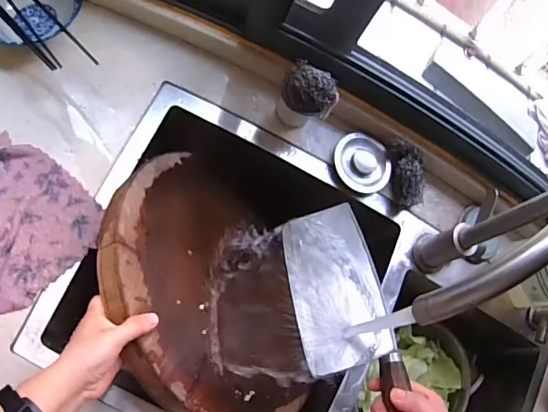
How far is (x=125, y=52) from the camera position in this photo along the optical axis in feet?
2.061

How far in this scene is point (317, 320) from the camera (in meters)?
0.489

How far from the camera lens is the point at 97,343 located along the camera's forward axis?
41.3cm

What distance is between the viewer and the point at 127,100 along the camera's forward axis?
2.045 feet

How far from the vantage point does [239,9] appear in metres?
0.604

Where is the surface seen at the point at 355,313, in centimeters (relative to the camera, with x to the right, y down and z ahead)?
(8.6, 10.8, 48.6)

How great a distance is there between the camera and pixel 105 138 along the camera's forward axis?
0.607 meters

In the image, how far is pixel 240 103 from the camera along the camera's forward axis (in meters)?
0.667

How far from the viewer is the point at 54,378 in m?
0.384

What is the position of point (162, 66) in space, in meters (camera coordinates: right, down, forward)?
(-0.149, -0.195, 0.640)

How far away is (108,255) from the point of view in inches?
18.83

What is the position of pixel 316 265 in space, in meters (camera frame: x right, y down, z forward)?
(0.047, 0.063, 0.523)
